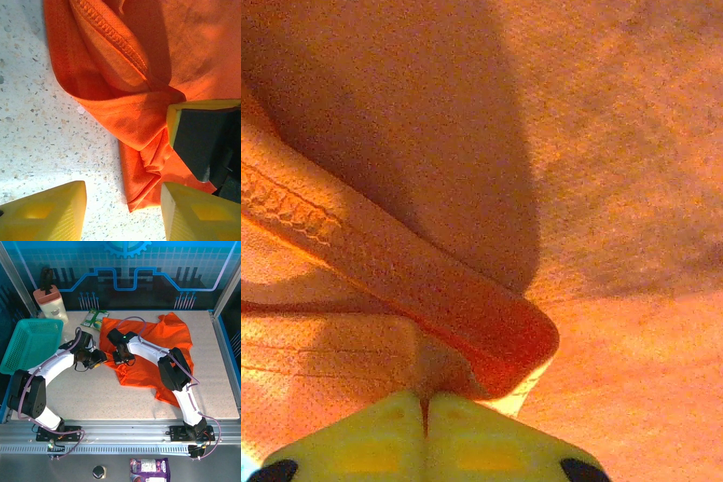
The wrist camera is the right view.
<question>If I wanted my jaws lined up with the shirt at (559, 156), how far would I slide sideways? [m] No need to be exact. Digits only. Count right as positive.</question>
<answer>+0.03</answer>
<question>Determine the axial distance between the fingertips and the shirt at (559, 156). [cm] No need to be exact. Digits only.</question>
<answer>4</answer>
